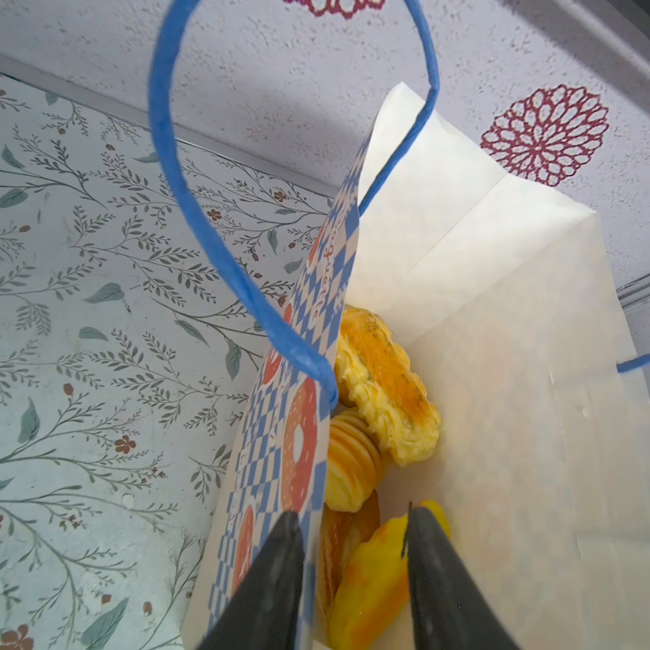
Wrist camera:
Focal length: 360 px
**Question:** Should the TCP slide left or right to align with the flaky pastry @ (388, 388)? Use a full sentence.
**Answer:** Compared with the jaws, the flaky pastry @ (388, 388) is off to the right.

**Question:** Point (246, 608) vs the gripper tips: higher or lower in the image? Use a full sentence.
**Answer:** Point (246, 608) is lower in the image.

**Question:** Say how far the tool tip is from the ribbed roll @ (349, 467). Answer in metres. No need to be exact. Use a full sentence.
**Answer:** From the end effector fingertips to the ribbed roll @ (349, 467) it is 0.18 metres.

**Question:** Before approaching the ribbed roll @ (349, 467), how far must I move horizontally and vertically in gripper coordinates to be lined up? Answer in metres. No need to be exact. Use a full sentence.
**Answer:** The alignment correction needed for the ribbed roll @ (349, 467) in the gripper frame is 0.01 metres to the left and 0.12 metres down.

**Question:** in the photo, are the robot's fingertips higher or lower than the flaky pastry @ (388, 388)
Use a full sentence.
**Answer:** The robot's fingertips are lower in the photo.

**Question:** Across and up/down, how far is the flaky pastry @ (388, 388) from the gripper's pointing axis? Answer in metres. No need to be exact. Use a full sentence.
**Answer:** To line the gripper up with the flaky pastry @ (388, 388) in its own frame, it should move 0.03 metres to the right and 0.09 metres down.

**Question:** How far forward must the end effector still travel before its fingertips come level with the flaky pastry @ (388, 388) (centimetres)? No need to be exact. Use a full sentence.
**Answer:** The approach-axis offset between the TCP and the flaky pastry @ (388, 388) is 18 centimetres.

